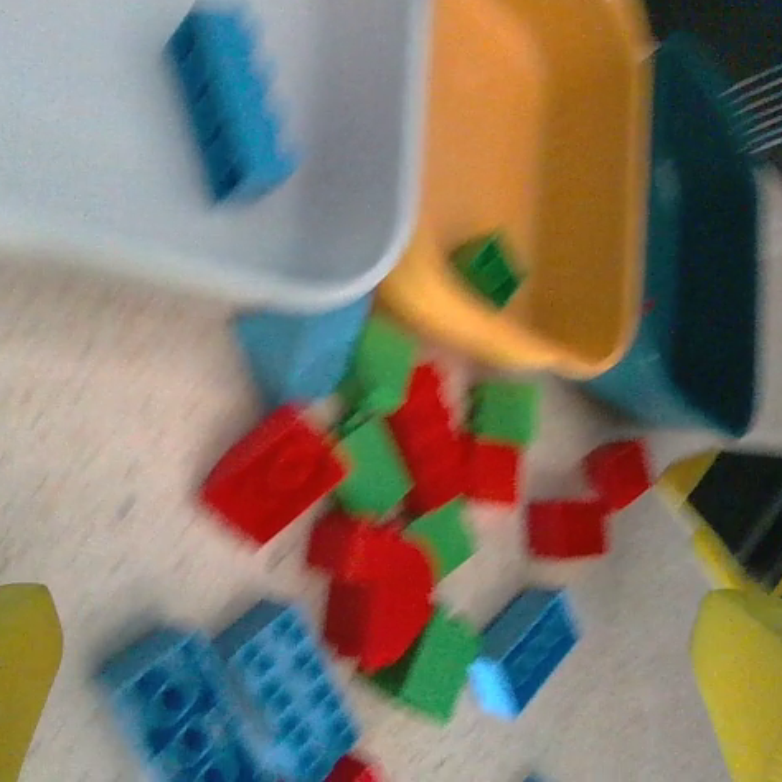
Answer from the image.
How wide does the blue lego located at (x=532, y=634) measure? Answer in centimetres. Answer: 3.9 cm
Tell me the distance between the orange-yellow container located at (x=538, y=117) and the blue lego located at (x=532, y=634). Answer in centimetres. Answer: 30.2 cm
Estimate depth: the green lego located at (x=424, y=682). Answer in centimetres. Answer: 25.9 cm
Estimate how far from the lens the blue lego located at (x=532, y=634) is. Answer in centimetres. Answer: 32.2 cm
